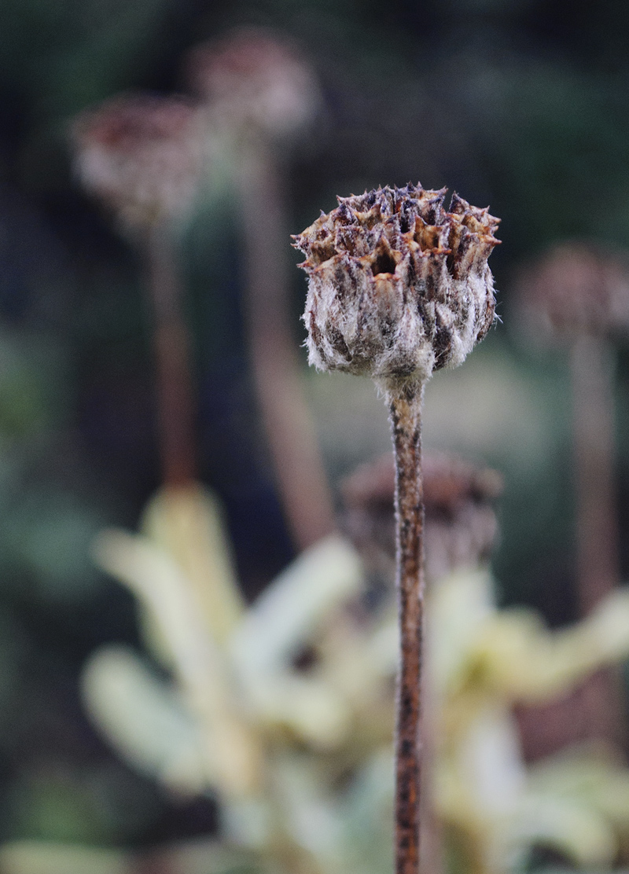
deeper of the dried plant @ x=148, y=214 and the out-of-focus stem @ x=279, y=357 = The out-of-focus stem.
